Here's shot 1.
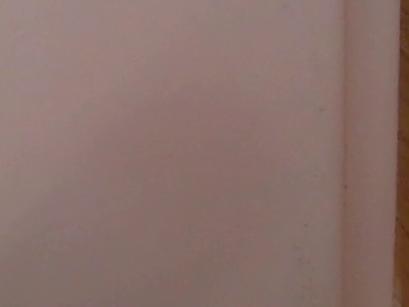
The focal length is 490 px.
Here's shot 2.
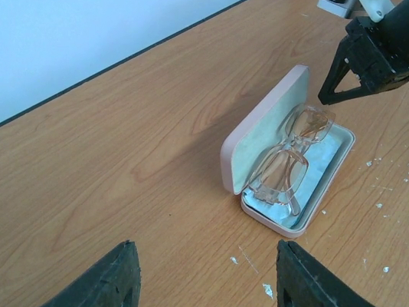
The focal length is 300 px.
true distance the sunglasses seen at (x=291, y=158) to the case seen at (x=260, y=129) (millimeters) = 57
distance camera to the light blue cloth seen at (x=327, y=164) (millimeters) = 334
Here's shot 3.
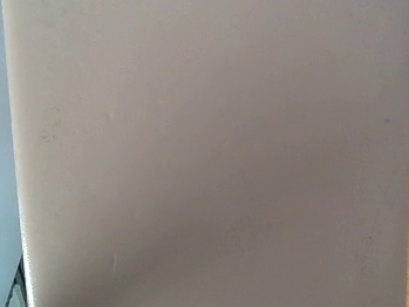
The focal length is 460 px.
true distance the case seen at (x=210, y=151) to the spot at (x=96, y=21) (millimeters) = 28
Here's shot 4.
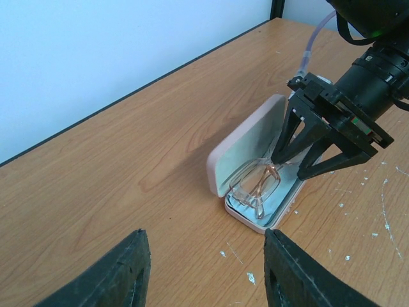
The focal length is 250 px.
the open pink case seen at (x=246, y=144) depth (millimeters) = 305
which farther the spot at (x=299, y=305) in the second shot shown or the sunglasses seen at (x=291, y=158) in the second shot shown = sunglasses seen at (x=291, y=158) in the second shot shown
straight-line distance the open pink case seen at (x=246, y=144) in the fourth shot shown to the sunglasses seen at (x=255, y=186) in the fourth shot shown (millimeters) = 62
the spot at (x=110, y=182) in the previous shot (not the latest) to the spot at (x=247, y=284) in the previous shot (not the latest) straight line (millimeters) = 29
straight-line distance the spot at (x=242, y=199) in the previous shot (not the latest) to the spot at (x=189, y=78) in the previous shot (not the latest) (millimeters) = 22
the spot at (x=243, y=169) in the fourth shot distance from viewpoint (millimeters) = 325
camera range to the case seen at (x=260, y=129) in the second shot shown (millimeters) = 285
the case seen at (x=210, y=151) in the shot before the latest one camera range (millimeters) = 77
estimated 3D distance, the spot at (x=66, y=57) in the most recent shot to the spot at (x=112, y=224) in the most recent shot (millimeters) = 294
